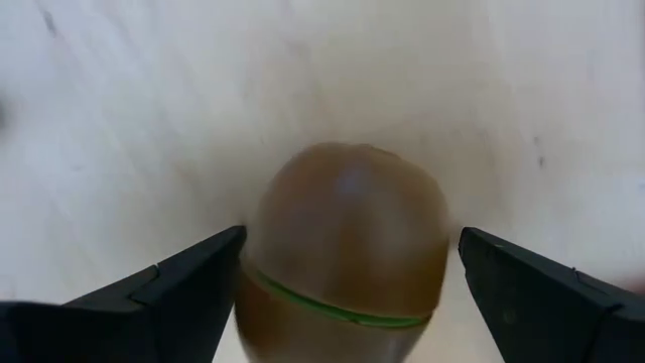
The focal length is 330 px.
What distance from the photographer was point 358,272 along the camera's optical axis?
0.259 feet

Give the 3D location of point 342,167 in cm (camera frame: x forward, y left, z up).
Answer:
(8.4, -0.4, 0.4)

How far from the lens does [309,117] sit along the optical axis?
9.9 centimetres

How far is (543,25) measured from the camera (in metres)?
0.093

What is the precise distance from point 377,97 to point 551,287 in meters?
0.065

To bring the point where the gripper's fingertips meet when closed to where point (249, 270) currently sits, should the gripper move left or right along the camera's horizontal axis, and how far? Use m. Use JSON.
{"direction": "left", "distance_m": 0.030}

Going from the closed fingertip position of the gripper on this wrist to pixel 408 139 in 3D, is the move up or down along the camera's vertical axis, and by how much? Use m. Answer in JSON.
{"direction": "up", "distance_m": 0.033}

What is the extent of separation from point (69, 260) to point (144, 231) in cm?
3.0

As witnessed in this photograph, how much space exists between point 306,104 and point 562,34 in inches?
3.05

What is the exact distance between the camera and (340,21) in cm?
9.2

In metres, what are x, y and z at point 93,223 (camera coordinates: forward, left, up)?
(0.107, 0.077, -0.013)

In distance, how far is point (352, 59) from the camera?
0.095m

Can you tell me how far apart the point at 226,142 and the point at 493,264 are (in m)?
0.085

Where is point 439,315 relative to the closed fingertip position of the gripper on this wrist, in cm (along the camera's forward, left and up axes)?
(0.9, -3.2, -2.8)

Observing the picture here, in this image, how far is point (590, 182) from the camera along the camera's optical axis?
10.6 cm

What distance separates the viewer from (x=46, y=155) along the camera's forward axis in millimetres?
101

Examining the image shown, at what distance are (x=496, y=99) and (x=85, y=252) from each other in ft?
0.468

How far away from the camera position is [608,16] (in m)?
0.093

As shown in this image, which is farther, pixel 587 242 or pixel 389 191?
pixel 587 242

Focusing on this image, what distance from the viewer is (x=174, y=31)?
0.302ft

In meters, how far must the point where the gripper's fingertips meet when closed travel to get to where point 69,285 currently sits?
0.101

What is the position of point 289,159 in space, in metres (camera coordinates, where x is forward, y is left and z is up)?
(0.102, 0.011, 0.008)

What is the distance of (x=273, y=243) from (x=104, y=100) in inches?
2.67
